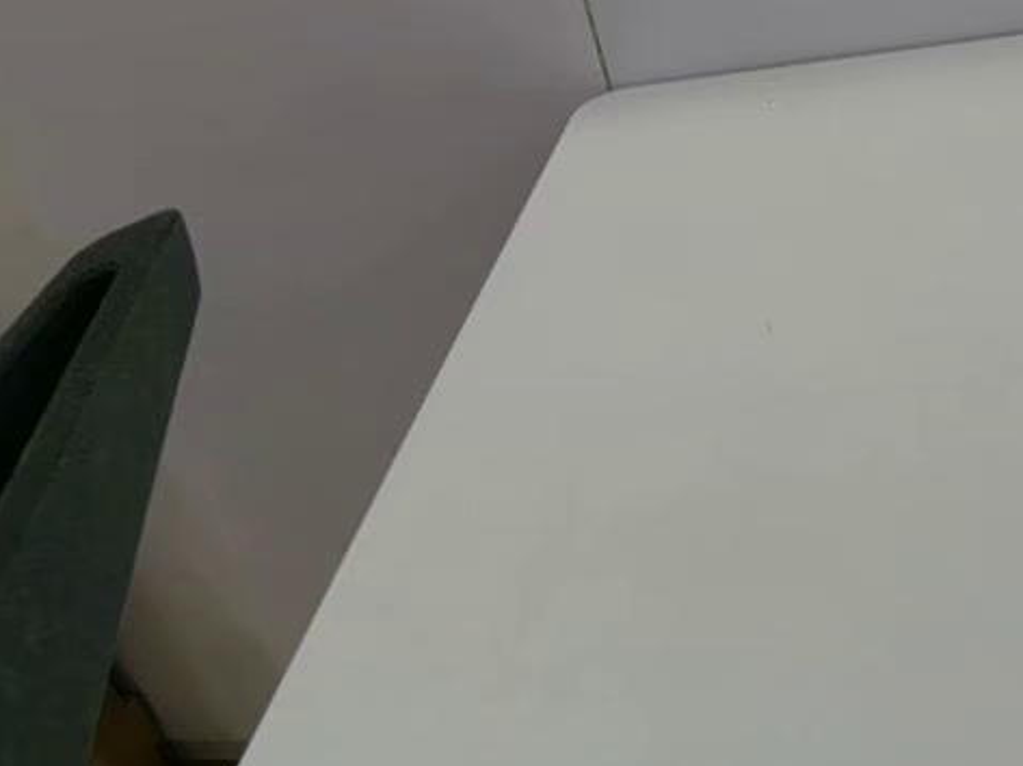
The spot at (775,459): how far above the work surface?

Its height is 0.0 inches.

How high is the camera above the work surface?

The camera is at 12.2 inches.

